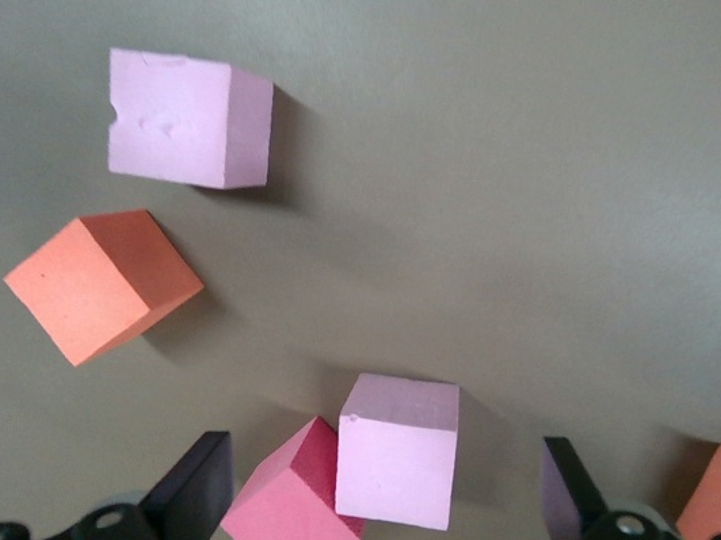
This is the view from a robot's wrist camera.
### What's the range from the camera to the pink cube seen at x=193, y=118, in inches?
Looks like 10.1 inches.

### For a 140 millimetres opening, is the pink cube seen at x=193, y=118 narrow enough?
yes

